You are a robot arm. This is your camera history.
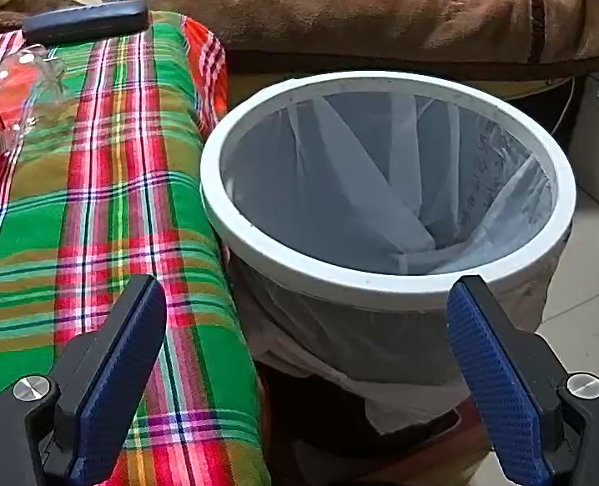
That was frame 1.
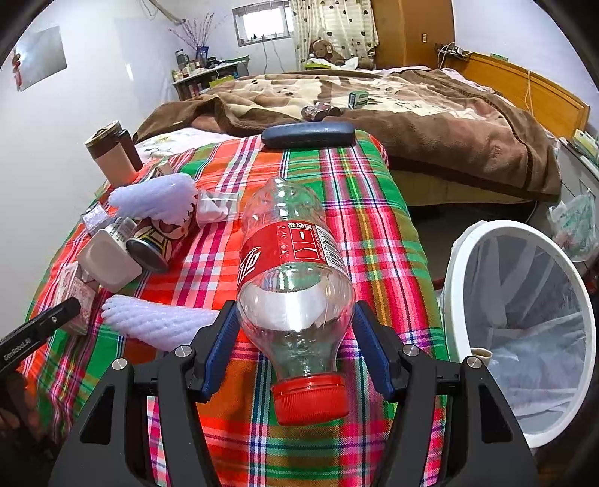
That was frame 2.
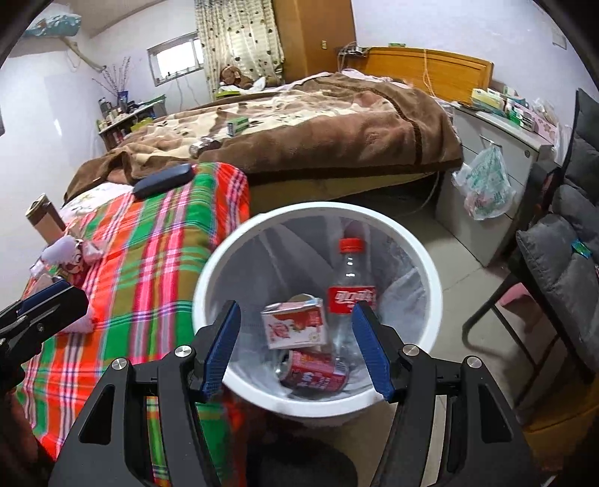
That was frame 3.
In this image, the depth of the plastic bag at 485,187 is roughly 0.565 m.
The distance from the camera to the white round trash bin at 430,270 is 0.195 m.
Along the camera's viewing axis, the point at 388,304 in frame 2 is 0.150 m out.
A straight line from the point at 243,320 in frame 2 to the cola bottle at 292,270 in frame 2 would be 0.033 m long.
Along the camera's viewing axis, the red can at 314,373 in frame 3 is 0.246 m out.
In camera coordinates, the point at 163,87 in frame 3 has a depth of 1.836 m.
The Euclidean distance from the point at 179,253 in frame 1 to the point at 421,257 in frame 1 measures 0.263 m.
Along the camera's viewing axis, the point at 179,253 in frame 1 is 0.253 m out.
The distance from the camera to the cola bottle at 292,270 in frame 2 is 0.105 m.
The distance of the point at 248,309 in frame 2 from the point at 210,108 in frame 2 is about 0.876 m.
